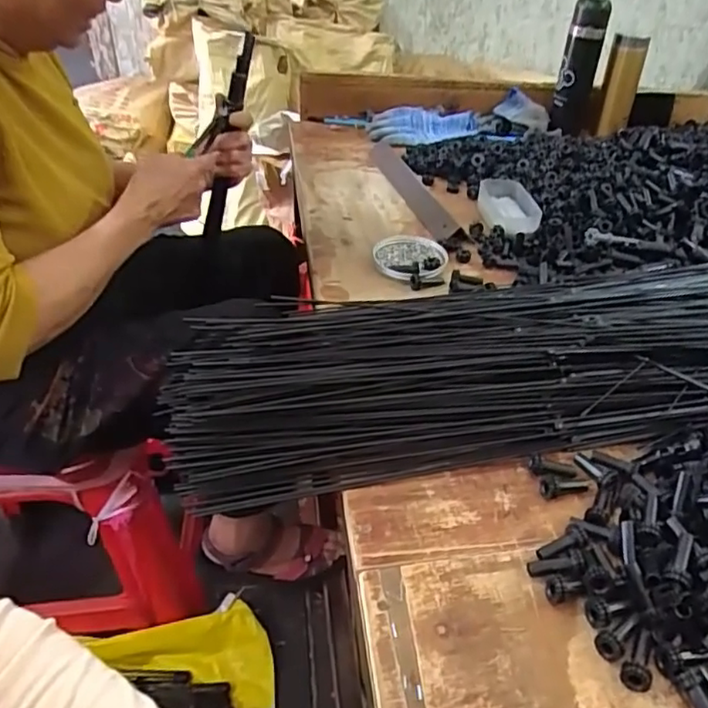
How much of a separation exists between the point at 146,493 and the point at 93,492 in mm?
81

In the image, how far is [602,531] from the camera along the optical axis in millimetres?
441

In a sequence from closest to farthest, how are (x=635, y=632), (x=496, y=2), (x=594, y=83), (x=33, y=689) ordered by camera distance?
(x=33, y=689) → (x=635, y=632) → (x=594, y=83) → (x=496, y=2)

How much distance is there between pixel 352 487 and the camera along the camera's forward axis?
0.483 m

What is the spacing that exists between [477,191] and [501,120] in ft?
0.923

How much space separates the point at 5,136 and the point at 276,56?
5.090 feet

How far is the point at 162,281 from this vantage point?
3.541 feet

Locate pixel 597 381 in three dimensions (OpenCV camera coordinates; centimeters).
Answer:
(20.9, 2.4, 50.7)

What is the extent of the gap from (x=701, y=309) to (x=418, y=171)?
500 millimetres

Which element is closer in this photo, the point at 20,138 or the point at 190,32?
the point at 20,138

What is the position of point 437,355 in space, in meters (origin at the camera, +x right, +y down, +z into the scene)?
(0.074, 0.001, 0.531)

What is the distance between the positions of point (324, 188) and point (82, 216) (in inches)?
12.82

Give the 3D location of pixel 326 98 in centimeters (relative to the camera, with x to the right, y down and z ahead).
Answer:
(-4.5, -44.2, 105.7)

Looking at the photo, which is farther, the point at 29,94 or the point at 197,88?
the point at 197,88

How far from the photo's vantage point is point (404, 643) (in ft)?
1.276

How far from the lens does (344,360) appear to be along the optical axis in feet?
1.765

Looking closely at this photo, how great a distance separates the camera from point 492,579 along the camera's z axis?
423 mm

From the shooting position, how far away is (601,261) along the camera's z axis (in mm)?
717

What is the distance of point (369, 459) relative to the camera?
49.3 cm

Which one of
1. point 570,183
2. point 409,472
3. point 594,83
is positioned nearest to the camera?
point 409,472

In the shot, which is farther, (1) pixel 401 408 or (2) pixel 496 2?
(2) pixel 496 2

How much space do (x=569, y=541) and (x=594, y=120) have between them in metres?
0.922

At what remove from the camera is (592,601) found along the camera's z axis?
394mm
